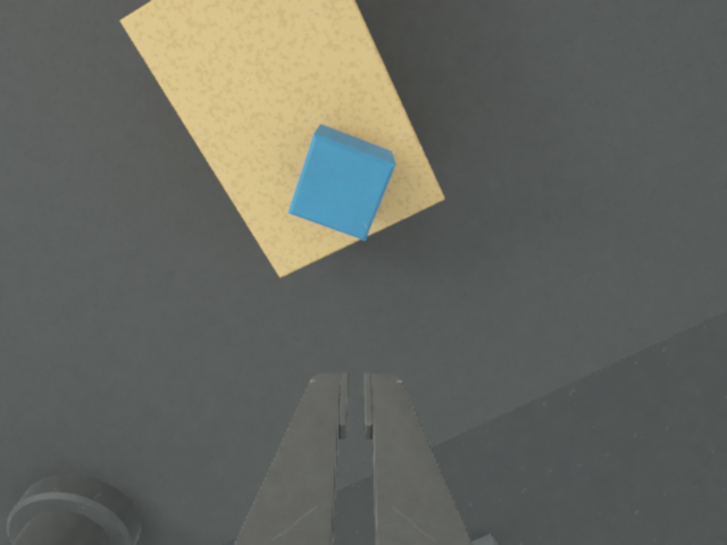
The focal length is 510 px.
Of the box at column 275, row 105 and the spot at pixel column 127, row 72, which has the smaller depth?
Answer:
The box at column 275, row 105
Of the spot at pixel column 294, row 284 and the cube at column 342, row 182, which has the smaller depth?
Answer:
The cube at column 342, row 182
Of the spot at pixel column 587, row 72 and the spot at pixel column 372, row 100, which has the smaller depth?
Answer:
The spot at pixel column 372, row 100
Of the spot at pixel column 324, row 49 and the spot at pixel column 703, row 63, which has the smaller depth?
Answer:
The spot at pixel column 324, row 49
Would you say the spot at pixel column 49, row 51 sits under 0.2 m away from the camera? True or false?
Answer:
False
How far is the spot at pixel column 587, row 72 from the cube at column 342, row 182 (m)?
Answer:
Around 0.161 m
